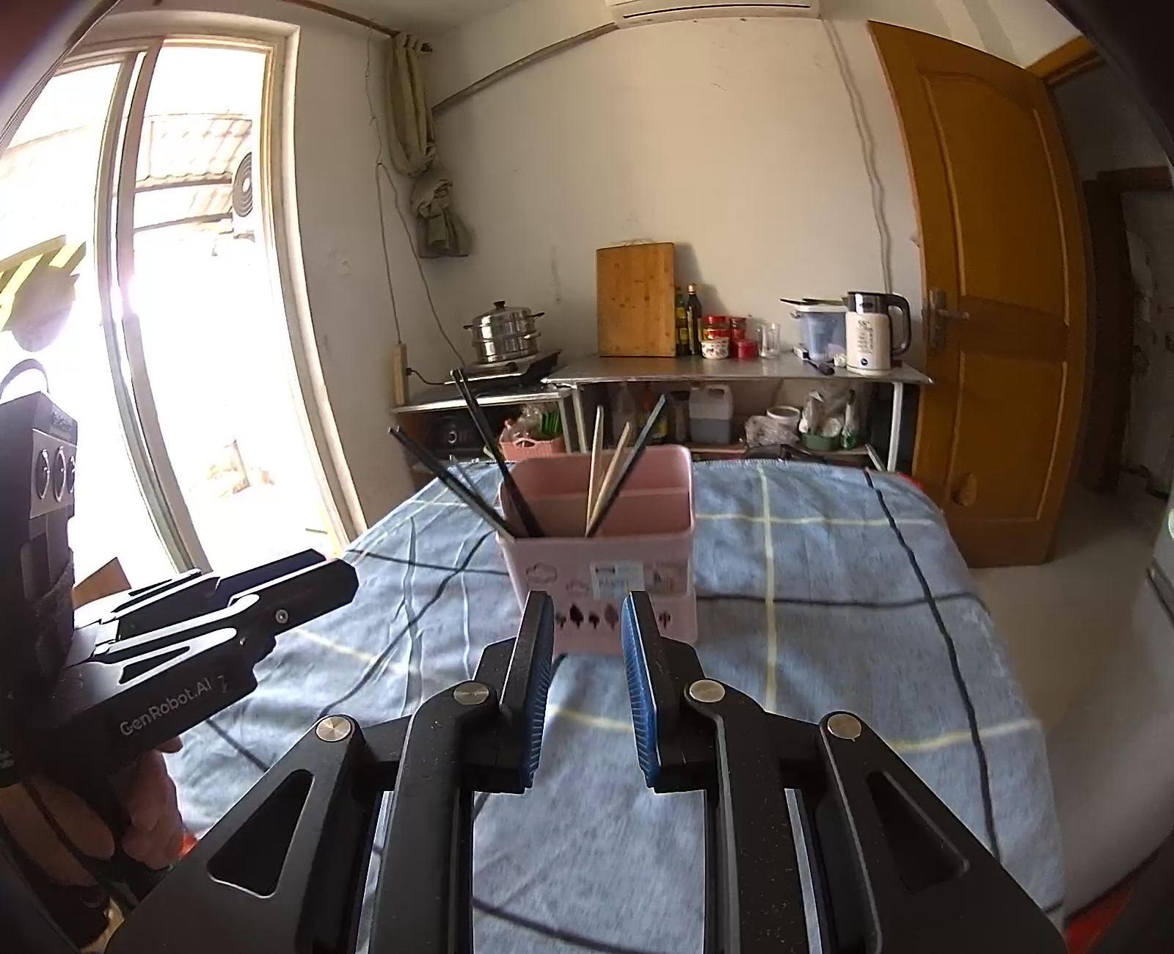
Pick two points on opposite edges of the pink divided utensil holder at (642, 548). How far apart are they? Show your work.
Real size ~ 13.8 cm
Edge pixels: (504, 557), (692, 547)
Apparent size = sqrt((692 - 504)**2 + (557 - 547)**2) = 188 px
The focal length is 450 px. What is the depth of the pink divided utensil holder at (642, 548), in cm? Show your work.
Distance from the camera = focal length * real size / apparent size = 450 * 13.8 / 188 = 33.0 cm
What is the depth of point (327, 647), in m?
0.386
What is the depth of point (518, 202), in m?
1.587
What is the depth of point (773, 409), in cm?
157.2
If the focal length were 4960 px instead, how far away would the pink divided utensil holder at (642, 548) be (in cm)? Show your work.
Distance from the camera = focal length * real size / apparent size = 4960 * 13.8 / 188 = 364.1 cm
